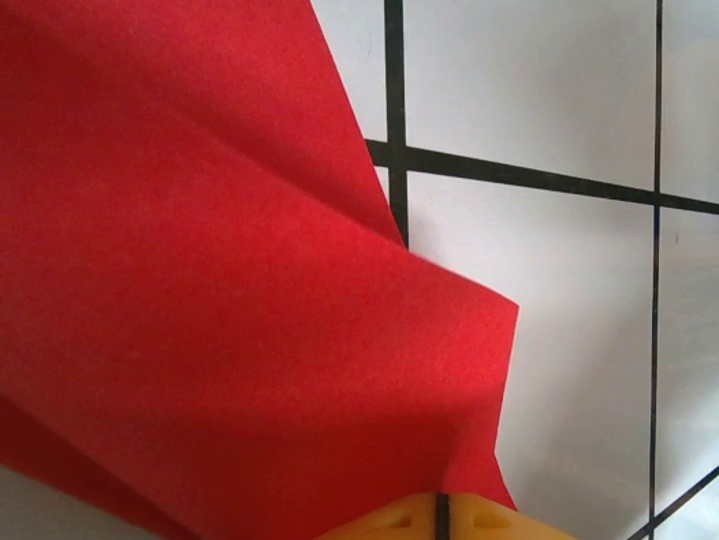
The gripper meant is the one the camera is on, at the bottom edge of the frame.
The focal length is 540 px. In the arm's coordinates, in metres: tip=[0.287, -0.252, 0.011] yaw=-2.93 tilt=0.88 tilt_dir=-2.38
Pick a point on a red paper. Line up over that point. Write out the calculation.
Red paper: at (235, 368)
Where the gripper would land: (422, 512)
Offset right in the image: about -0.036 m
Offset up in the image: about 0.030 m
Image right, in the arm's axes = (cos(yaw), sin(yaw)) = (cos(-2.93), sin(-2.93)) = (-0.978, -0.210)
Image up, in the arm's axes = (-sin(yaw), cos(yaw)) = (0.210, -0.978)
Move = offset right * image right + offset up * image up = -0.036 * (-0.978, -0.210) + 0.030 * (0.210, -0.978) = (0.042, -0.022) m
New position = tip + move = (0.287, -0.252) + (0.042, -0.022) = (0.329, -0.274) m
Distance to move = sqrt(0.042^2 + (-0.022)^2) = 0.047 m
Lined up already (within 0.02 m)? 0.047 >= 0.02, so no
